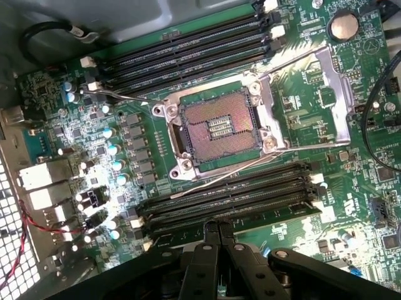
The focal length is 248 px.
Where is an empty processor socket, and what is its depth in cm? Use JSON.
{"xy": [219, 128], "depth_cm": 20.5}
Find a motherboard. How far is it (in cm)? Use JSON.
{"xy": [300, 119], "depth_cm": 20.1}
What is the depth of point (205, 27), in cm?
19.8
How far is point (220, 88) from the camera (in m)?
0.203
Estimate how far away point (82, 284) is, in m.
0.078
